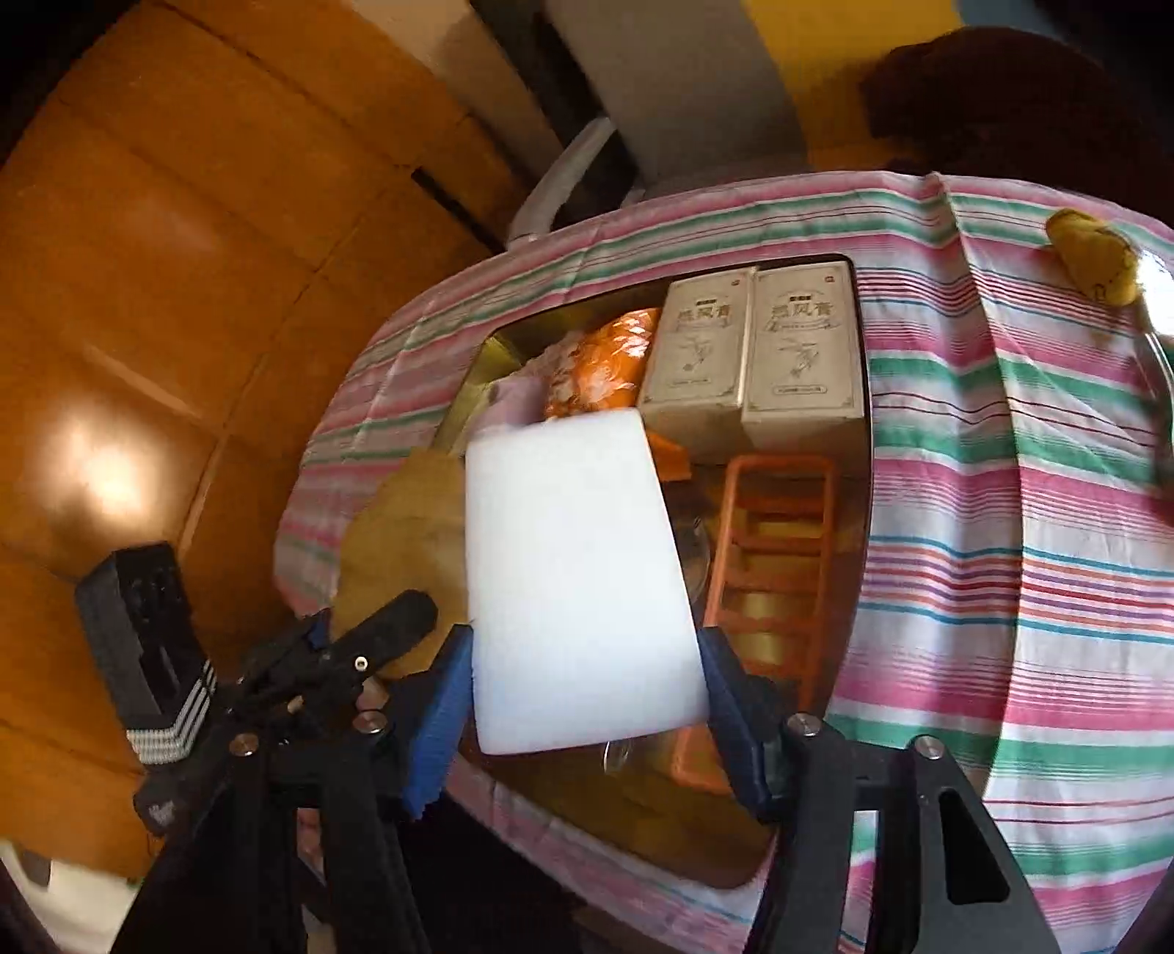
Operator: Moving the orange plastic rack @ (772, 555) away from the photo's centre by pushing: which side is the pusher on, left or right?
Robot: left
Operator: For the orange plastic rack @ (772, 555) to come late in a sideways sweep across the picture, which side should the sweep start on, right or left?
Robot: left
